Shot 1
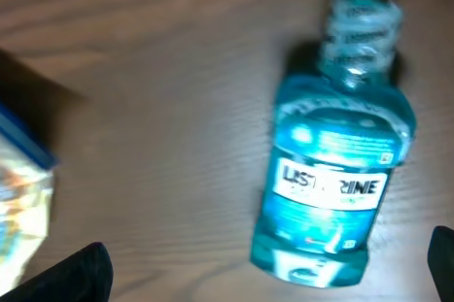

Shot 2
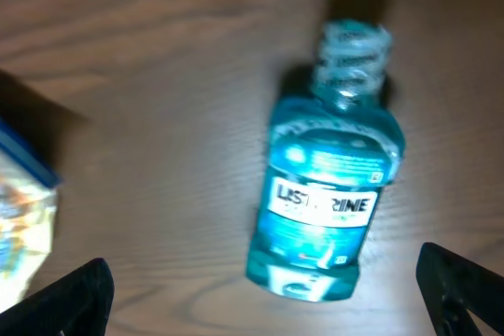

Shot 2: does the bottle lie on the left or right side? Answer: right
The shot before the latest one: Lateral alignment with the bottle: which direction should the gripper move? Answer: right
